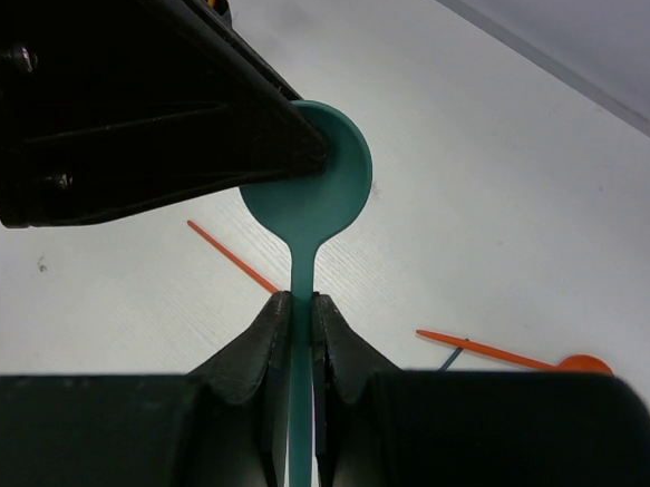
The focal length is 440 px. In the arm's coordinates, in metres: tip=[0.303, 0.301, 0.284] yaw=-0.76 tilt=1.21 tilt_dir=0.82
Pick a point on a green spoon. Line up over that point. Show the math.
Green spoon: at (316, 181)
Spot straight below the gripper: (300, 302)
Gap right in the image ≈ 0.006 m
Gap up in the image ≈ 0.030 m
Image right, in the arm's axes = (cos(yaw), sin(yaw)) = (cos(-0.76), sin(-0.76)) = (0.725, -0.689)
Image up, in the arm's axes = (-sin(yaw), cos(yaw)) = (0.689, 0.725)
Move = gap right · image right + gap up · image up = 0.006 · (0.725, -0.689) + 0.030 · (0.689, 0.725) = (0.025, 0.018) m
Goal = tip + move = (0.303, 0.301) + (0.025, 0.018) = (0.328, 0.319) m
Length of the move = √(0.025² + 0.018²) = 0.031 m
Lined up before moving (within 0.02 m)? 0.031 ≥ 0.02, so no
